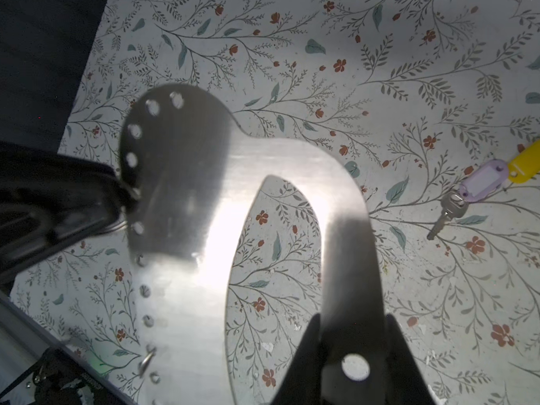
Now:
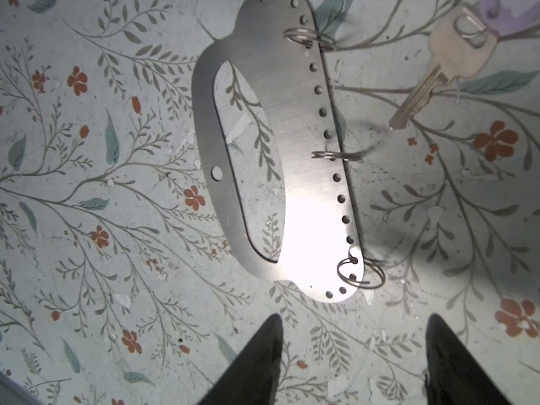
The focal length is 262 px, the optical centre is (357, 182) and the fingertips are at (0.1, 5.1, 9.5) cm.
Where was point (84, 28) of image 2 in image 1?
[271, 192]
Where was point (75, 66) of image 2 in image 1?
[262, 210]
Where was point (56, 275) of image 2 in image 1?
[222, 333]
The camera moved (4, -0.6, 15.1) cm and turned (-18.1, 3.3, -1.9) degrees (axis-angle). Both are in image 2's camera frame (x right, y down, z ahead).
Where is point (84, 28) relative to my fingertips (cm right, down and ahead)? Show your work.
Match in image 1: (271, 192)
Lens distortion: small
Corrected for the turn = (271, 192) rotated by (18.1, -3.3, 1.9) degrees = (251, 103)
Parallax in x = 251 − 84 = 167 px
Pixels from centre = 251 − 357 = -106 px
Depth = (focal length × move right − pixels from centre × move ahead) / parallax = (262 × 4 − (-106) × 15.1) / 167 = (1048 − (-1600.6)) / 167 = 2648.6 / 167 = 15.9 cm
Right of the camera ≈ -16.6 cm
Down from the camera ≈ -8.7 cm
From the fingertips = (right, down, depth) − fingertips = (-16.6, -8.7, 15.9) − (0.1, 5.1, 9.5) = (-16.7, -13.8, 6.4) cm
Between the fingers? no
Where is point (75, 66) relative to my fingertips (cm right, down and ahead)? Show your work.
Match in image 1: (262, 210)
Lens distortion: small
Corrected for the turn = (262, 210) rotated by (18.1, -3.3, 1.9) degrees = (243, 122)
Parallax in x = 243 − 75 = 168 px
Pixels from centre = 243 − 357 = -114 px
Depth = (focal length × move right − pixels from centre × move ahead) / parallax = (262 × 4 − (-114) × 15.1) / 168 = (1048 − (-1721.4)) / 168 = 2769.4 / 168 = 16.5 cm
Right of the camera ≈ -17.8 cm
Down from the camera ≈ -6.8 cm
From the fingertips = (right, down, depth) − fingertips = (-17.8, -6.8, 16.5) − (0.1, 5.1, 9.5) = (-17.9, -11.9, 7.0) cm
Between the fingers? no
